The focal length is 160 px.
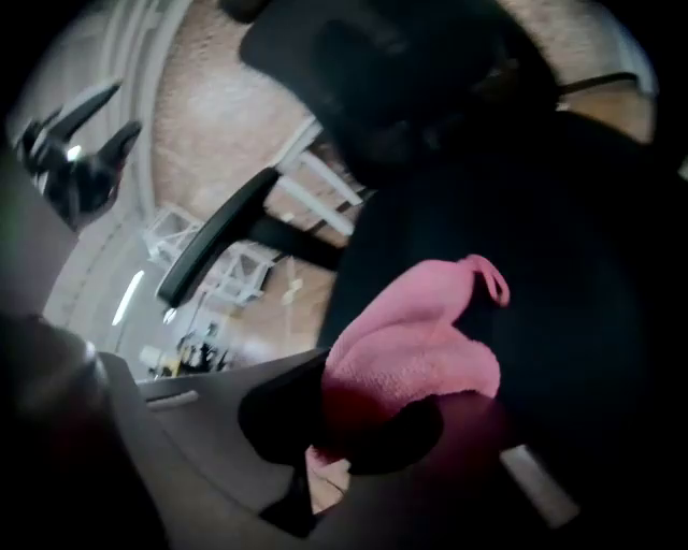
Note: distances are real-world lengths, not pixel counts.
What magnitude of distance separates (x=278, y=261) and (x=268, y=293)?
1.873 feet

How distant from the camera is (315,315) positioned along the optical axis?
1.143 metres

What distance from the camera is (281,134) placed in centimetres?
101.2

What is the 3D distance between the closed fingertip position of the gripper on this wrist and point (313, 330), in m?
1.070

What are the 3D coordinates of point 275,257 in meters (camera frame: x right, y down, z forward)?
(-1.087, -0.203, 2.371)

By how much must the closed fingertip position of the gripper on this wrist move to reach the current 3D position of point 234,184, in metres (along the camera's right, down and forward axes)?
(-1.147, -0.946, 1.260)

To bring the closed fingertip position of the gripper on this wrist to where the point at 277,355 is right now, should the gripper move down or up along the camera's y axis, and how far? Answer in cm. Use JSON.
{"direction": "down", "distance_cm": 68.4}

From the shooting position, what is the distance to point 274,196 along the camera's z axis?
1504 mm

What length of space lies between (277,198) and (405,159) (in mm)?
1588

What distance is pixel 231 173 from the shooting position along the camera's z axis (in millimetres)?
1263

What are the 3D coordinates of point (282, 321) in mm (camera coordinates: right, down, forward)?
(-615, 492, 1455)

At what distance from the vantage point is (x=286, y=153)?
672 millimetres

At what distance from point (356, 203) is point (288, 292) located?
1131 mm

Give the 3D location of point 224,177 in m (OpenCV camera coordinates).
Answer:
(-1.252, -0.951, 1.293)

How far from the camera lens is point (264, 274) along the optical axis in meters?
2.490

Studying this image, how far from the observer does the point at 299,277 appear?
1612 mm

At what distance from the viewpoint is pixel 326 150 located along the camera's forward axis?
1126 millimetres

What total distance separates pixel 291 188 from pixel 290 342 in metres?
1.121

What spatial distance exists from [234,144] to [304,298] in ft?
4.956

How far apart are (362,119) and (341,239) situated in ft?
3.779

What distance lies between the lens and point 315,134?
0.661 m
